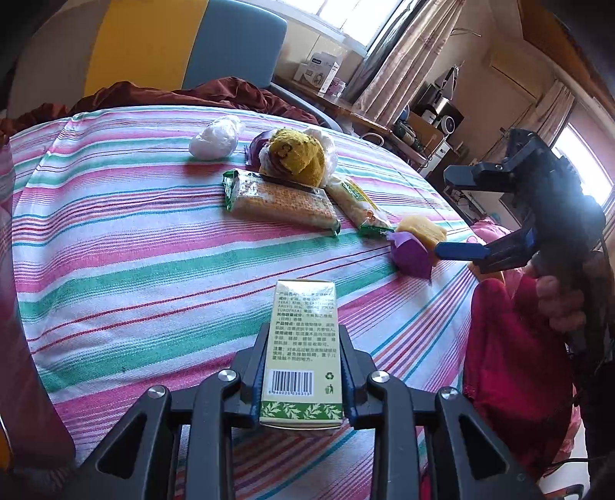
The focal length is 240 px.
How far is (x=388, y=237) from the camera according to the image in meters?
0.249

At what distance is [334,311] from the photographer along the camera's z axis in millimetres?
107

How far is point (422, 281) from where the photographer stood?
0.241 metres

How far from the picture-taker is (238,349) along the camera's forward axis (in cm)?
11.5

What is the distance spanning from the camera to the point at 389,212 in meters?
0.325

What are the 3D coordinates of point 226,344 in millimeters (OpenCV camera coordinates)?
(-40, 40, 114)

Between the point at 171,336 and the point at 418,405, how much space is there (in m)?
0.114

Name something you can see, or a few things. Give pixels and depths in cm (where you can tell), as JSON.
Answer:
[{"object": "purple packet", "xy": [409, 257], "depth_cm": 21.9}, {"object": "maroon blanket", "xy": [173, 94], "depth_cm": 28.9}, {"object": "striped bedsheet", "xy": [135, 250], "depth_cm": 12.0}, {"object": "red sleeve", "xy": [512, 349]}]

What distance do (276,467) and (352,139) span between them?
2.158 feet

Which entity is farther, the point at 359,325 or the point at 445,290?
the point at 445,290

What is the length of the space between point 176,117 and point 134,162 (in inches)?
5.93

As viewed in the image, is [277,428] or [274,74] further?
[274,74]

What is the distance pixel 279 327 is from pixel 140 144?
244 millimetres

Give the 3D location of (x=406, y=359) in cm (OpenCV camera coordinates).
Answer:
(7.9, 7.0, 15.9)

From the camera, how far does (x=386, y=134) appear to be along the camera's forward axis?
1099mm

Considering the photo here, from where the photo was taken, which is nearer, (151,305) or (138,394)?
(138,394)

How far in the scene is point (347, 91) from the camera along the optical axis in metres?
1.310

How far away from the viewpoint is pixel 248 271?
0.495ft
